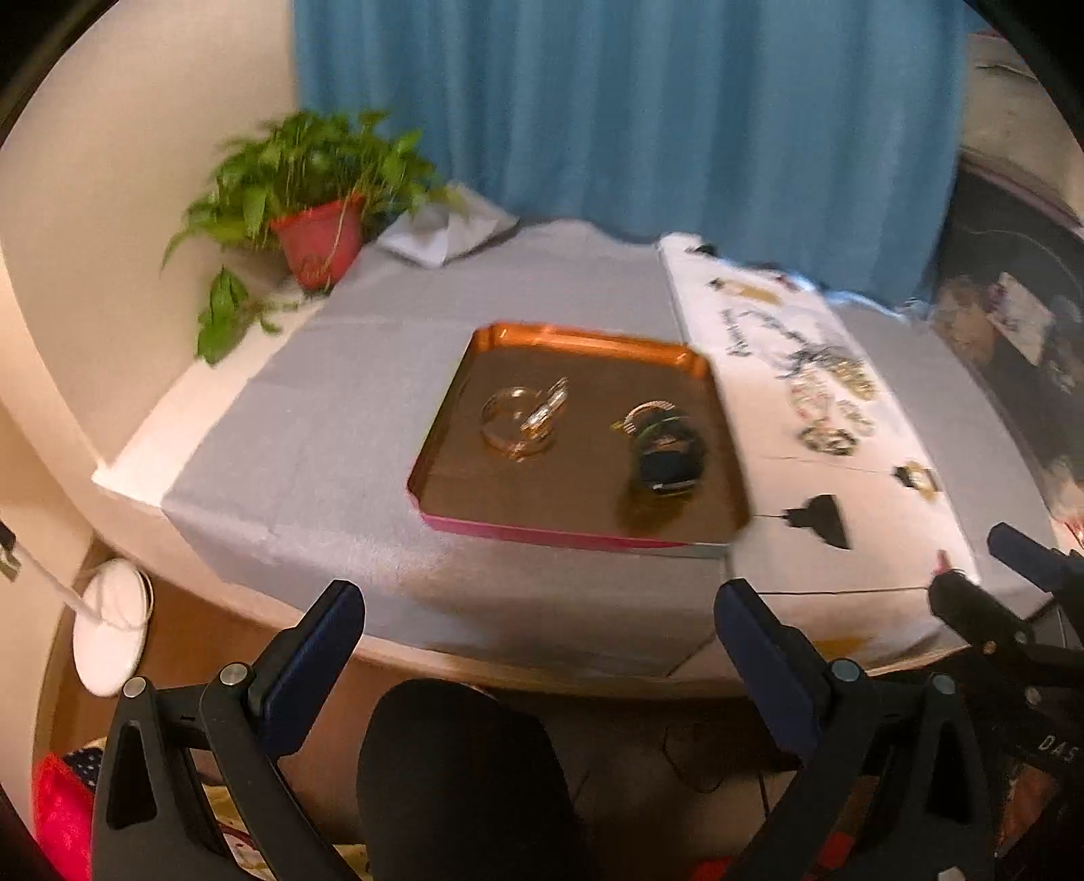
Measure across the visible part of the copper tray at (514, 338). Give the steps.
Physical span ≈ 25.8 cm
Edges: (432, 422), (739, 458)
Apparent span = sqrt((739 - 432)^2 + (458 - 422)^2) = 309 px
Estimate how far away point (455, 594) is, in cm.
26.0
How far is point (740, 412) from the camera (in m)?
0.371
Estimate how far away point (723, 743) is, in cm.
58.0
